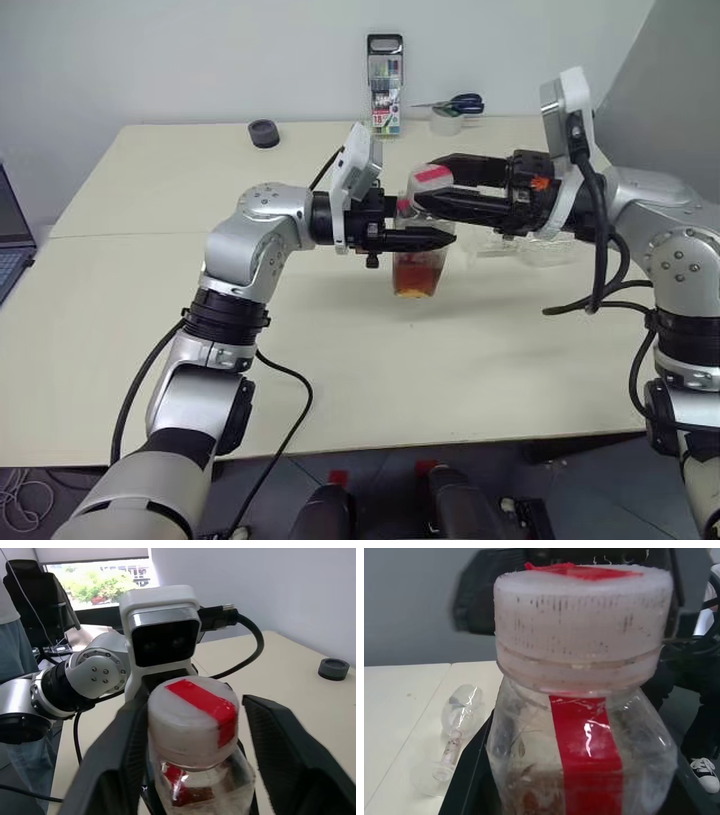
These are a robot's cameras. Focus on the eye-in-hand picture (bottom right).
Question: What depth does the camera see point (480, 738) at?
Answer: Somewhere near 7.1 cm.

Question: What depth does the camera see point (577, 609) at?
Answer: Somewhere near 6.2 cm.

Question: What depth does the camera see point (575, 615) at?
Answer: Somewhere near 6.2 cm.

Question: What depth does the camera see point (424, 707) at?
Answer: Somewhere near 43.7 cm.

